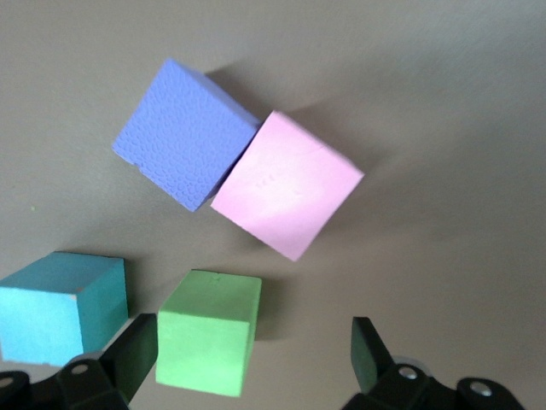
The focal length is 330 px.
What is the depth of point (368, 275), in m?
0.26
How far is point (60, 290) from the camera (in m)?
0.22
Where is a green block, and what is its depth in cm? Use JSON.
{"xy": [209, 334], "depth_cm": 21.3}
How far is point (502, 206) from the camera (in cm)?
23.3
